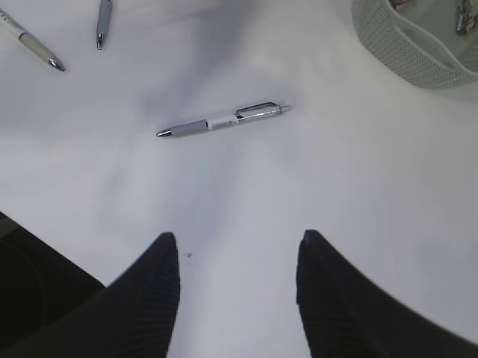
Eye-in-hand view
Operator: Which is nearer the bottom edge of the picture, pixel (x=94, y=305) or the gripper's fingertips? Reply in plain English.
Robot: Pixel (x=94, y=305) is closer to the bottom edge than the gripper's fingertips.
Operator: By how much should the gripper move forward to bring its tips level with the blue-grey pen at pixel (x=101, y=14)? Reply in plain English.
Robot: Close to 33.2 cm.
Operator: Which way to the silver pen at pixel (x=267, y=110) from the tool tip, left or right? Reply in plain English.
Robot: Right, as far as I can tell.
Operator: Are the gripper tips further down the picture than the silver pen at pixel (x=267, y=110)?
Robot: Yes.
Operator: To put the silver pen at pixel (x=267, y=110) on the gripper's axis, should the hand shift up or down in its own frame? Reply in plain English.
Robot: To aim directly at the silver pen at pixel (x=267, y=110), the end effector must shift, in its own frame, down.
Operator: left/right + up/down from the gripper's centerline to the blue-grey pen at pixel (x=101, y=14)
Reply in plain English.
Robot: Go 13.8 cm to the left and 5.6 cm up.
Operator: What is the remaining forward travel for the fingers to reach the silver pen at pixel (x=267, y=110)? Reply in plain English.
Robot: Still 29.0 cm.
